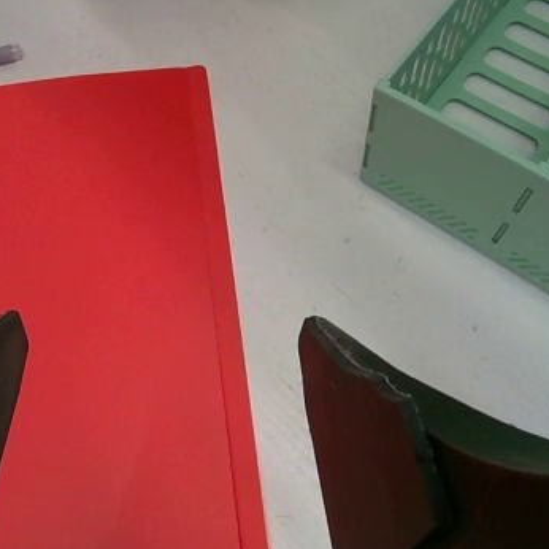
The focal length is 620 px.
Q1. To hold on to the green rack seen at (x=533, y=124) for as long as possible while panning, which way should the camera go, right or left?
Options: right | left
A1. right

Q2. With the picture turned half a revolution, where would the gripper lie relative to the red folder, left or right?
Options: left | right
A2. left

Q3. If the red folder were slid sideways to the nearer side edge of the photo, which edge would it reach, left or right?
Options: left | right
A3. left

